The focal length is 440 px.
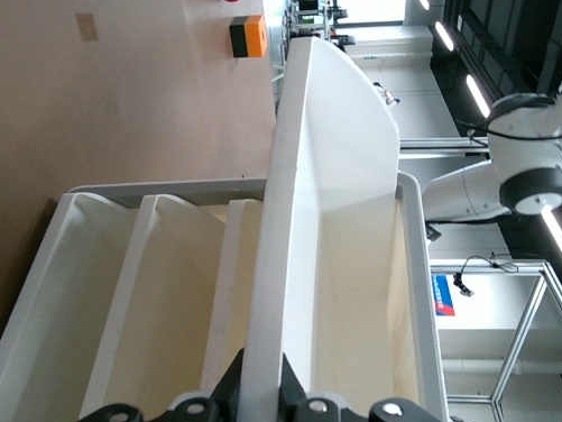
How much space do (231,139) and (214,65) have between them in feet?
0.566

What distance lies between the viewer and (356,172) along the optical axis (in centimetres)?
30.5

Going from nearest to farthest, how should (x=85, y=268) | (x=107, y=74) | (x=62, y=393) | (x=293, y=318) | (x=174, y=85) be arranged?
(x=293, y=318), (x=62, y=393), (x=85, y=268), (x=107, y=74), (x=174, y=85)

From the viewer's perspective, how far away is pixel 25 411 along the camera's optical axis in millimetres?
288

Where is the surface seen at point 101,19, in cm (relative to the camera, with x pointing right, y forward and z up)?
(-17.6, 42.7, 18.8)

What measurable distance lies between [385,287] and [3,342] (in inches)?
11.11

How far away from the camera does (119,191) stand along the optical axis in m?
0.360

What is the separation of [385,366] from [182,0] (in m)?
0.586

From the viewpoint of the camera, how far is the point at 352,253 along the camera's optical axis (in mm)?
354

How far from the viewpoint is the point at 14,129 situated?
0.311 m

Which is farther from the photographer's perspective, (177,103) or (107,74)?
(177,103)

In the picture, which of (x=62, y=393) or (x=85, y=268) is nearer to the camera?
(x=62, y=393)

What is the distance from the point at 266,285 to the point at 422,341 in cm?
15.5

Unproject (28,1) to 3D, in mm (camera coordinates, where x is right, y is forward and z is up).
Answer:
(-190, 329, 158)

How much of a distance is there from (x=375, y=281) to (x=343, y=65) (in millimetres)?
192

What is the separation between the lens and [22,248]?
1.046 ft

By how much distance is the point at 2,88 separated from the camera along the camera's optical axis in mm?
302

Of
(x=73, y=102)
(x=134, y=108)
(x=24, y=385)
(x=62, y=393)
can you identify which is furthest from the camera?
(x=134, y=108)

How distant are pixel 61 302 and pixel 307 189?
0.203m

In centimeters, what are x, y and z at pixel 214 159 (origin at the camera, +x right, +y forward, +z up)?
(-12.2, 81.1, 9.5)

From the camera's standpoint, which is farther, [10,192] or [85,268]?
[85,268]

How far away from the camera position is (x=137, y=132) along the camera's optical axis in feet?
1.650

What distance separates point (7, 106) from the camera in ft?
1.002
